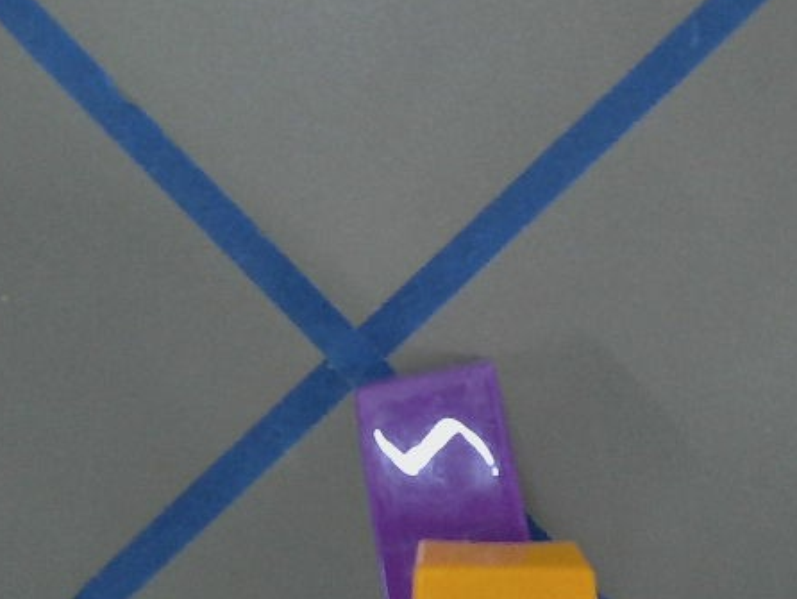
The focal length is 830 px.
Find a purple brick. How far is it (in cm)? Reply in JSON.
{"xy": [442, 481], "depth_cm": 17.6}
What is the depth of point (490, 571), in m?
0.138
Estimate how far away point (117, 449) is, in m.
0.198
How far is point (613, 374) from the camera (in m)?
0.195
